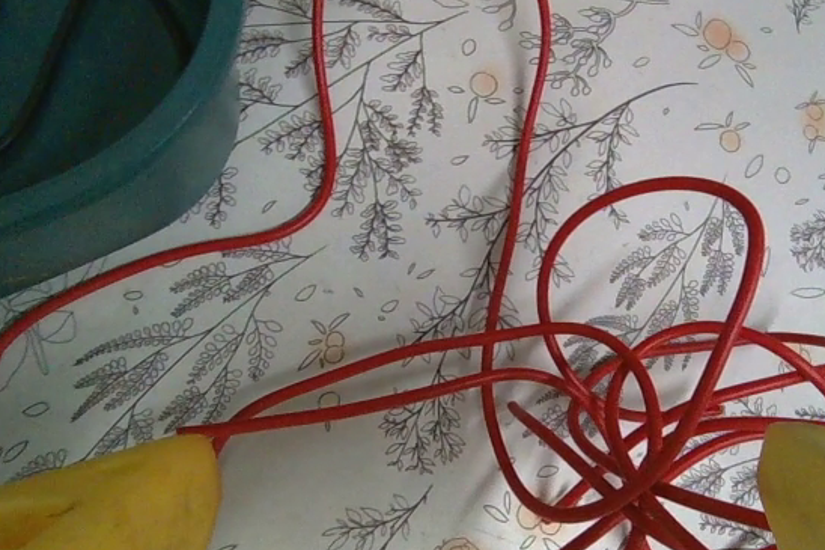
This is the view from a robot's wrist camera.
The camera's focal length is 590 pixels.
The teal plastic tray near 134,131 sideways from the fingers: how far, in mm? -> left: 61 millimetres
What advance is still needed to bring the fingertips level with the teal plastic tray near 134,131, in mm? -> 29 millimetres
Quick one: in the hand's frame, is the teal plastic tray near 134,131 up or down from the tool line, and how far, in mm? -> up: 46 millimetres
